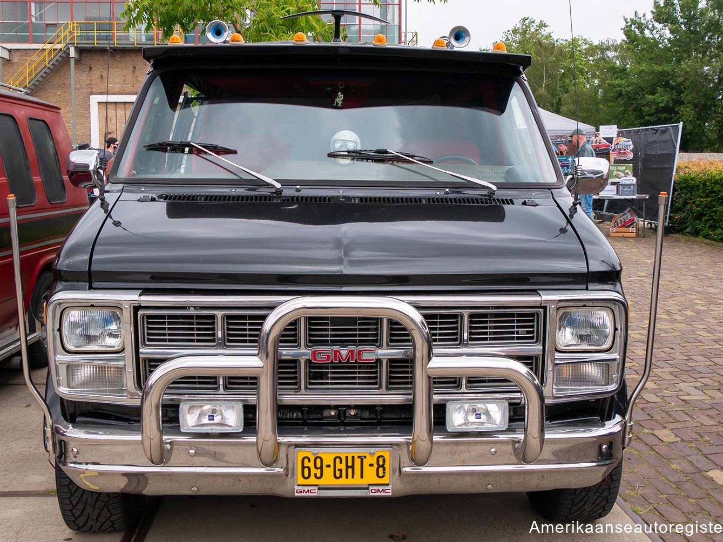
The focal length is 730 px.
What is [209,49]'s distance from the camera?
12.1 feet

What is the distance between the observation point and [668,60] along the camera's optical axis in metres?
55.2

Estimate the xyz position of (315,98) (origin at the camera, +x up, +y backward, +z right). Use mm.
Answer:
(895, -3767, -241)

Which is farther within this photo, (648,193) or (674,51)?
(674,51)

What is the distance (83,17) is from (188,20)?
70.9ft

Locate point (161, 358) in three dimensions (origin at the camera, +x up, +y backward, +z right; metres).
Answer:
(-0.33, -2.77, -0.76)

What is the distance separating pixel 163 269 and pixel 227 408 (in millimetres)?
584

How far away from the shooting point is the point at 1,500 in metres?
3.88

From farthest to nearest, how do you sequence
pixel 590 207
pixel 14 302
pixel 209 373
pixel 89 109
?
pixel 89 109 → pixel 590 207 → pixel 14 302 → pixel 209 373

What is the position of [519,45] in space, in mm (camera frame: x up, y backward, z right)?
(23172, -75085, 16198)

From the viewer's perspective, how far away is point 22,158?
6279 mm

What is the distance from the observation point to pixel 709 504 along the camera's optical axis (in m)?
3.97

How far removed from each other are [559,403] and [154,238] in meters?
1.75

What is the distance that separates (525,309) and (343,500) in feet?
5.53

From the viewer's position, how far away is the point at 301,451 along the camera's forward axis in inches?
106

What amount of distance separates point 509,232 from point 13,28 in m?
32.8

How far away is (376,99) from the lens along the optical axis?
3.78 m

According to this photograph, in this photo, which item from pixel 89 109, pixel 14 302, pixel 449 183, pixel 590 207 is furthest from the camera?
pixel 89 109

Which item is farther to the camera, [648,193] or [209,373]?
[648,193]

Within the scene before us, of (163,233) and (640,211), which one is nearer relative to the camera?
(163,233)

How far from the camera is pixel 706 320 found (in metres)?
8.42

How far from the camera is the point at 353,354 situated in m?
2.80

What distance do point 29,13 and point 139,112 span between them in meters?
30.5
